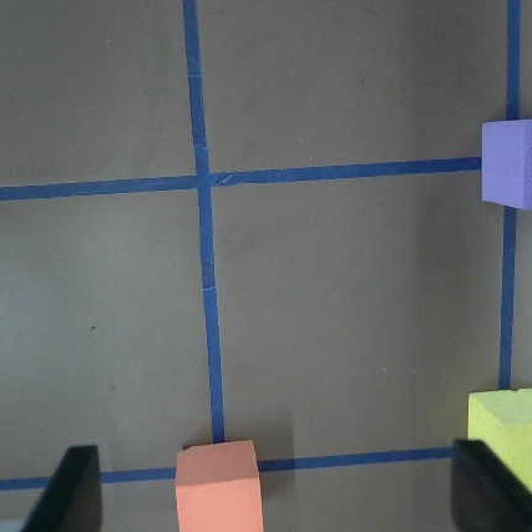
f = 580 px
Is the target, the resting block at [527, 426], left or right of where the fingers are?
Right
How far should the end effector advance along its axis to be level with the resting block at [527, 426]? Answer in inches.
About 9.8 inches
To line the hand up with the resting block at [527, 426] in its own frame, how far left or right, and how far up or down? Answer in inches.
Right: 8.0 inches, down: 3.9 inches
